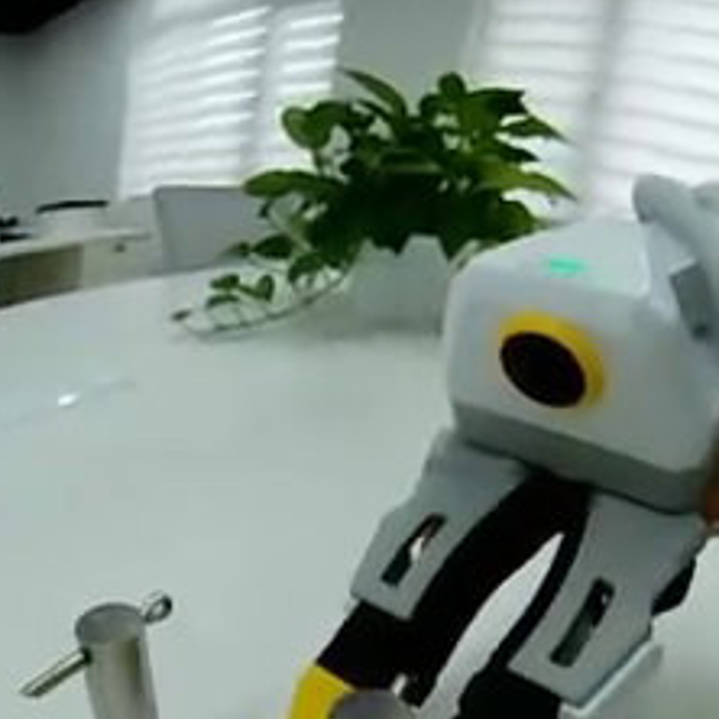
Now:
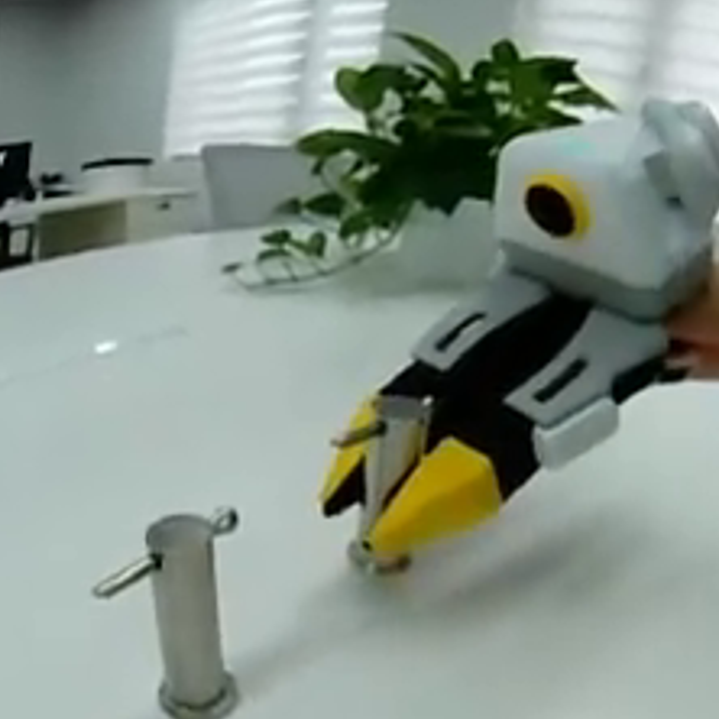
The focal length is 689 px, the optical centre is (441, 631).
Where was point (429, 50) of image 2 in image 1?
[376, 86]
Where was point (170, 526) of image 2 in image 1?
[100, 617]
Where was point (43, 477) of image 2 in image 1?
out of view
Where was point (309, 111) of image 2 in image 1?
[261, 150]
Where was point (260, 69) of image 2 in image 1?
[213, 108]
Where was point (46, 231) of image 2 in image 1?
[3, 276]
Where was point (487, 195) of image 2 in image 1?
[436, 232]
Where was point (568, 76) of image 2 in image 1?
[515, 107]
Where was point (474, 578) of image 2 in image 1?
hidden
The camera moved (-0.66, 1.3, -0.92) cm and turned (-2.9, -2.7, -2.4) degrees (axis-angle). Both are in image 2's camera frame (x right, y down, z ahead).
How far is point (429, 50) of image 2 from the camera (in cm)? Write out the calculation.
Match in image 1: (376, 86)
Lens distortion: too large to triangulate
Depth: about 64.4 cm
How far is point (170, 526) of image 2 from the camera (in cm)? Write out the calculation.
Match in image 1: (100, 617)
Lens distortion: too large to triangulate
Depth: about 18.0 cm
